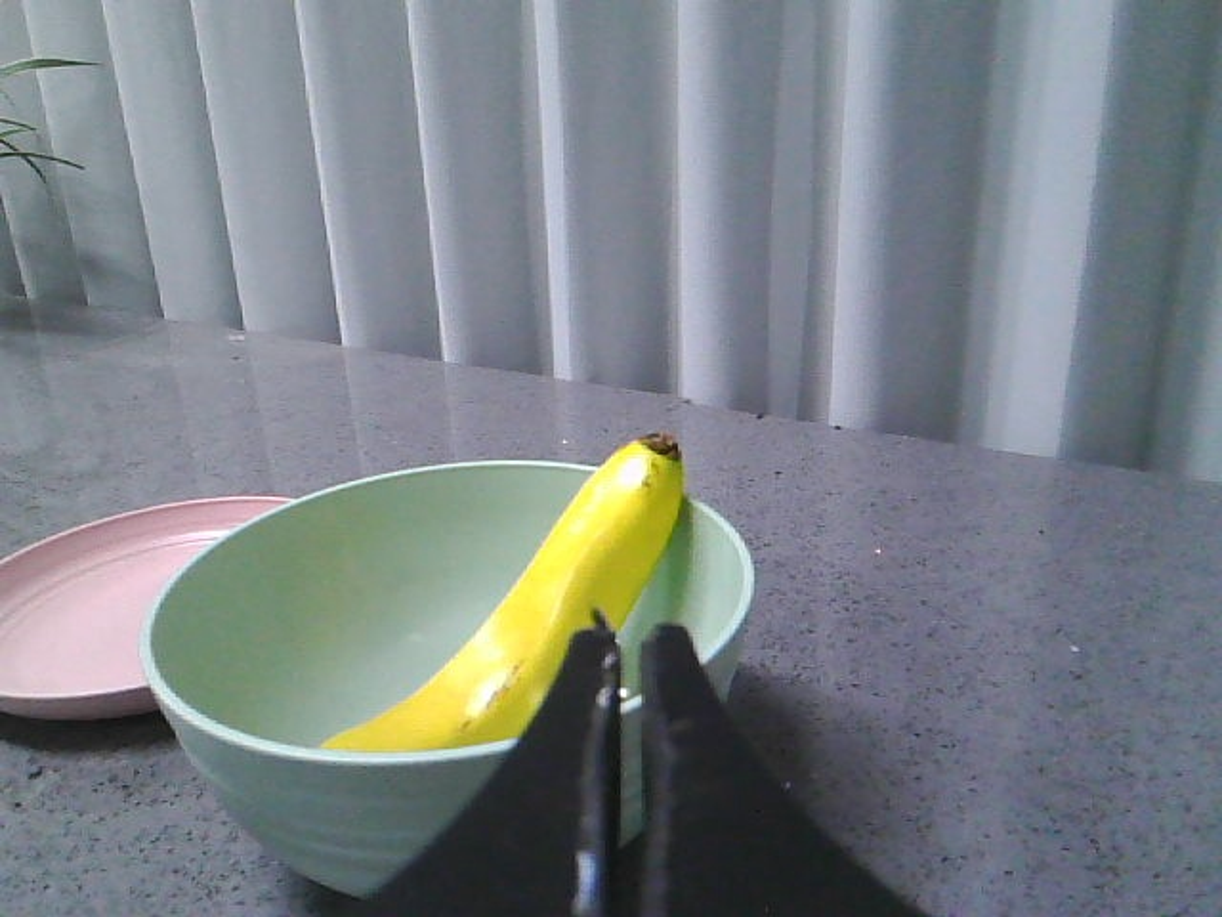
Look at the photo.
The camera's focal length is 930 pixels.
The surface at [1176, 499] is 0.0 centimeters above the tabletop.
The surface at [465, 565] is 5.5 centimeters above the tabletop.
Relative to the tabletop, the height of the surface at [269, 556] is 8.0 centimeters.
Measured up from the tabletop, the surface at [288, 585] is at 6.7 centimeters.
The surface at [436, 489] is 8.8 centimeters above the tabletop.
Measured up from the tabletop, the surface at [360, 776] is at 9.0 centimeters.
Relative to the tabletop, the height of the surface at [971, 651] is 0.0 centimeters.
